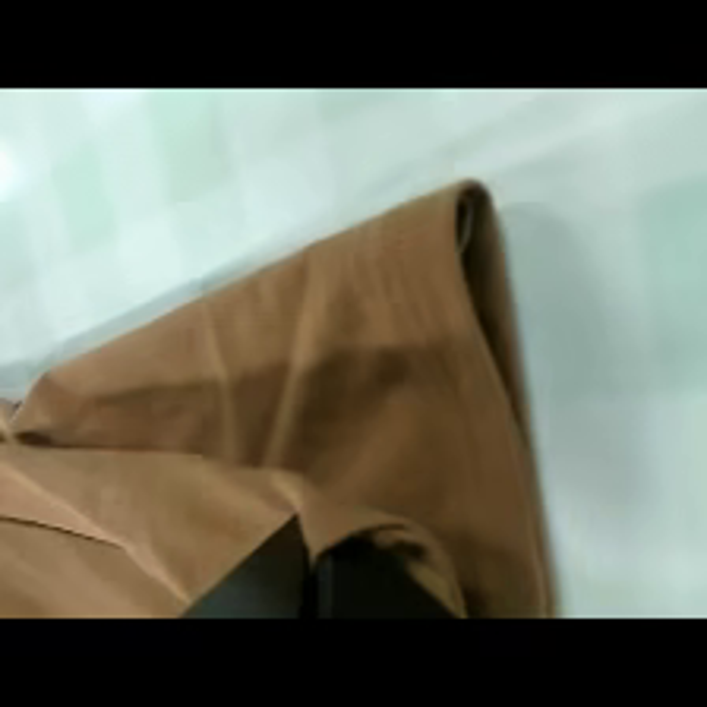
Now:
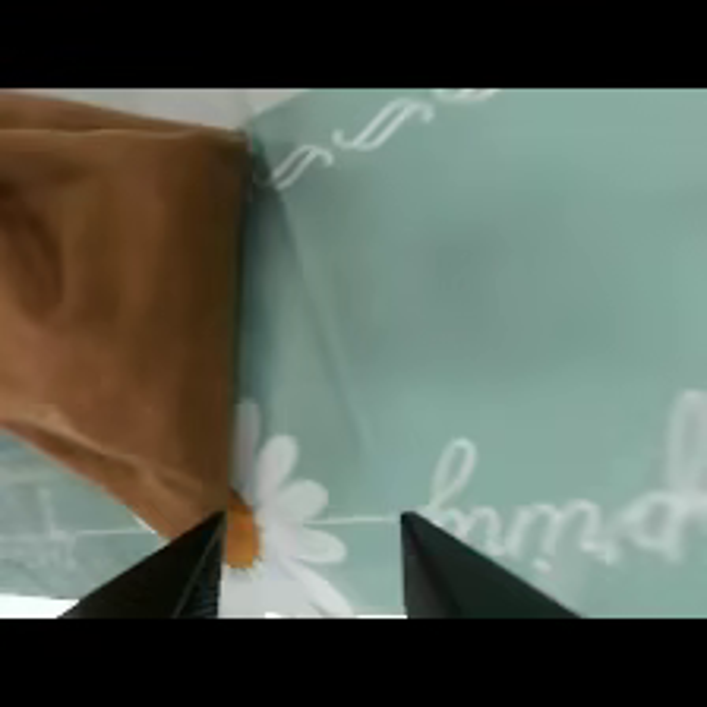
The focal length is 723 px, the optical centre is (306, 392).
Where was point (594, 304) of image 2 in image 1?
out of view
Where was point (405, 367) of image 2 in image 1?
out of view
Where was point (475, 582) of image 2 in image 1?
on the gripper
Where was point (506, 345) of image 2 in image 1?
out of view
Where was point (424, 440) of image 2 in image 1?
out of view
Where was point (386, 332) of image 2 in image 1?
out of view
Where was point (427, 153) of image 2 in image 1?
out of view
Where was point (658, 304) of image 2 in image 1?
out of view
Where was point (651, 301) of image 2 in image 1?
out of view
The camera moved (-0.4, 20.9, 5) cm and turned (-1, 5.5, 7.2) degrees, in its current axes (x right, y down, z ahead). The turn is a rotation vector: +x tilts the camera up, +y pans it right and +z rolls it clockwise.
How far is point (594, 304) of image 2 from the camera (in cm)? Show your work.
In image 1: out of view, so can't triangulate
Estimated depth ≈ 18.5 cm
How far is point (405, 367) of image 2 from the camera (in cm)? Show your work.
In image 1: out of view, so can't triangulate
Estimated depth ≈ 22.5 cm
